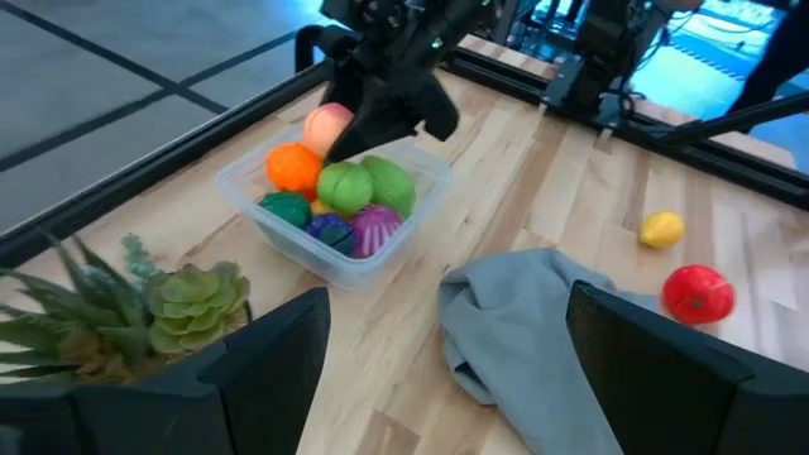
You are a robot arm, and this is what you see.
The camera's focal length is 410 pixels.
Is the yellow lemon located at (664, 226) more than 3 in wide, edge to edge? -> no
What's the grasp width for the ribbed orange toy fruit located at (293, 163)? Measure in inches. -> about 2.0 in
Depth to the ribbed orange toy fruit located at (293, 163), please. Measure in inches. -> about 14.9 in
